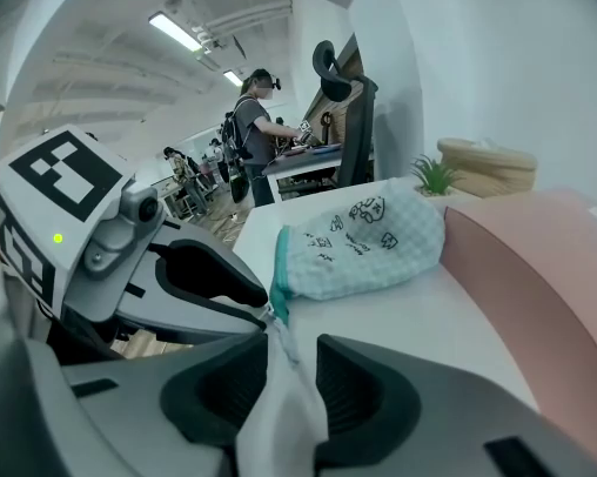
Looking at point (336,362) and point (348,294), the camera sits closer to point (336,362).
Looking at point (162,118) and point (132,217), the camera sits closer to point (132,217).
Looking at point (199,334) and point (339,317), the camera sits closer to point (199,334).
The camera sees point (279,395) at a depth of 0.092 meters.
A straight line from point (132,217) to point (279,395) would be 0.148 meters long.
